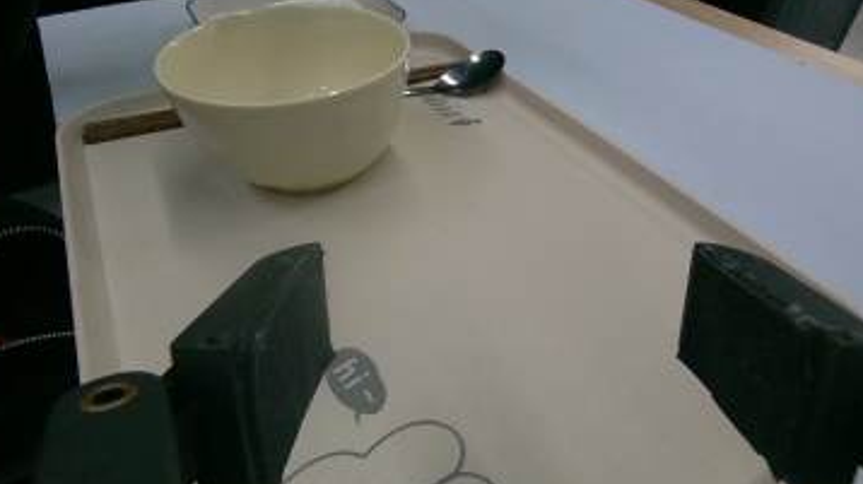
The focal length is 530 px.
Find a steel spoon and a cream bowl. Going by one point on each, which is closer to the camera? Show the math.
Steel spoon: pixel (468, 73), depth: about 35.4 cm
Cream bowl: pixel (285, 85), depth: about 31.5 cm
Compare the depths: 31.5 < 35.4
Closer: cream bowl
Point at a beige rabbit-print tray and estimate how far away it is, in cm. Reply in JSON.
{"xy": [509, 249], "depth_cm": 25.0}
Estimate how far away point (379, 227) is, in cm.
26.1
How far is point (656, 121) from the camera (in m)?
0.34
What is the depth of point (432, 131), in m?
0.33
